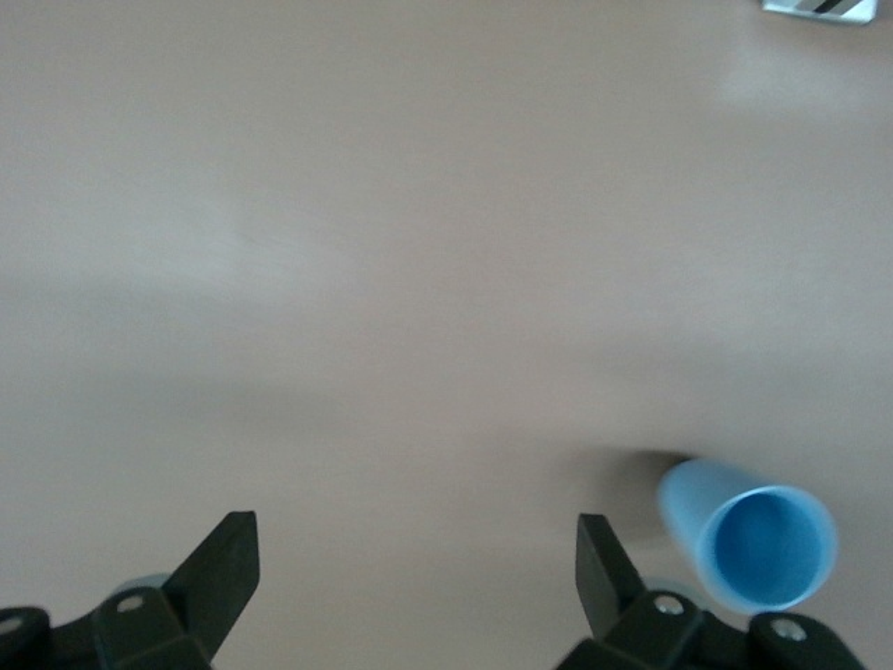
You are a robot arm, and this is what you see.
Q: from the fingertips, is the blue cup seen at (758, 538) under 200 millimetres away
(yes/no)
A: no
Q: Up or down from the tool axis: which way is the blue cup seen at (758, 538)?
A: down
